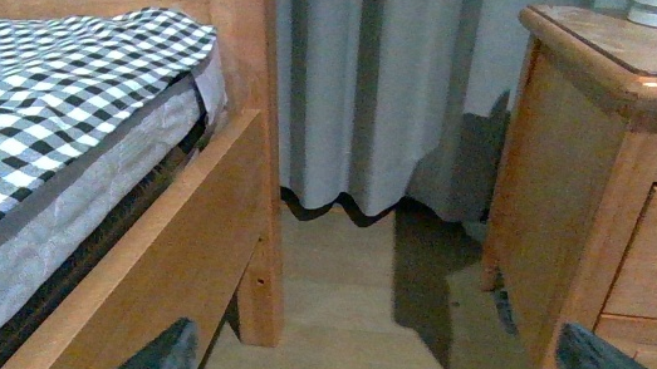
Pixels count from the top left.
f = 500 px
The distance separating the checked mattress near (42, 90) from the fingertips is 290 mm.
